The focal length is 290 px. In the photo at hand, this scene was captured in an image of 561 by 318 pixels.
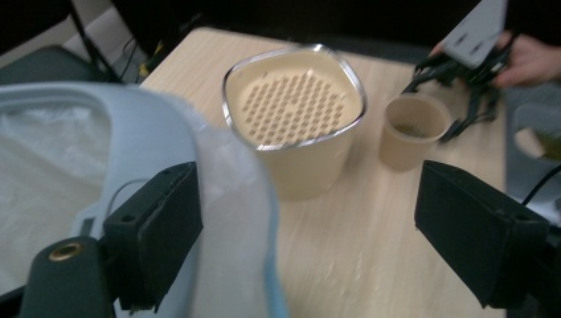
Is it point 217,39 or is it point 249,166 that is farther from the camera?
point 217,39

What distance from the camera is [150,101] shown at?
0.144 meters

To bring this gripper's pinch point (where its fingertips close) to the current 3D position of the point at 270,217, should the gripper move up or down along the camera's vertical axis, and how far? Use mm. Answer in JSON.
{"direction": "down", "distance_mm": 28}

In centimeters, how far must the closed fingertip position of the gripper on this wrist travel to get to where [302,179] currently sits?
21.6

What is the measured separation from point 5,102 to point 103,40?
1.795m

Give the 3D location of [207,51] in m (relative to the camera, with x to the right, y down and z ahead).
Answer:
(-0.149, -0.218, 0.578)

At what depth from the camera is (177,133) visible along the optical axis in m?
0.131

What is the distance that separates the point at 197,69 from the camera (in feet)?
1.796

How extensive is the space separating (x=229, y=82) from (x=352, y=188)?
206 mm

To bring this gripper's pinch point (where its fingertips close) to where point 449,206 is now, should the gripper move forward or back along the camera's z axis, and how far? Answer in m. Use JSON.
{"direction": "back", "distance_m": 0.036}

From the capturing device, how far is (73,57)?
0.988 m

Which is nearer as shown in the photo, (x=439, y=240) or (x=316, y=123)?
(x=439, y=240)

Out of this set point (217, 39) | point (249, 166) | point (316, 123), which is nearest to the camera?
point (249, 166)

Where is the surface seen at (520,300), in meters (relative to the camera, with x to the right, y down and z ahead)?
(0.054, 0.031, 0.064)

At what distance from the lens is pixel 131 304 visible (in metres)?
0.063

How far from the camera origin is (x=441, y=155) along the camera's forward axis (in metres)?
0.398

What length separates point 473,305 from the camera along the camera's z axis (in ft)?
0.966

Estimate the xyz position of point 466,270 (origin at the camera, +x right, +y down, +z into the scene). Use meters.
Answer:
(0.047, 0.028, 0.072)

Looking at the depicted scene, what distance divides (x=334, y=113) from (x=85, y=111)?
235 millimetres

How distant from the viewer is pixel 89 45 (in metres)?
0.925

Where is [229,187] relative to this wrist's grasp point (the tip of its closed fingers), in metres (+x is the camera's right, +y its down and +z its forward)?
(-0.034, 0.006, 0.022)

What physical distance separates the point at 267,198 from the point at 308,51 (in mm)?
236

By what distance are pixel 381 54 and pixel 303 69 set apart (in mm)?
1221

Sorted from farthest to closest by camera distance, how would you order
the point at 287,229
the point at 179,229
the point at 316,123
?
the point at 287,229, the point at 316,123, the point at 179,229

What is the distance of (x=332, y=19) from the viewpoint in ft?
4.747

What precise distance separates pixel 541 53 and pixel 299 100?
12.28 inches

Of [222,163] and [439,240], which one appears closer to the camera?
[439,240]
